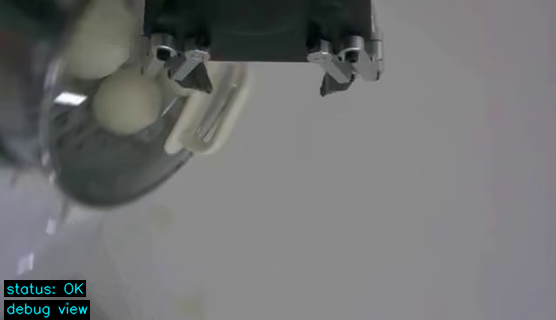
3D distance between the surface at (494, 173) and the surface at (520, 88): 177 mm
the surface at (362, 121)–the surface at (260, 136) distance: 231 mm
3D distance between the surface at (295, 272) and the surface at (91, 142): 520 mm
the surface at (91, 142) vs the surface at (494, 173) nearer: the surface at (91, 142)
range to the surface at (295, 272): 665 mm
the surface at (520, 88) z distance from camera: 570 mm
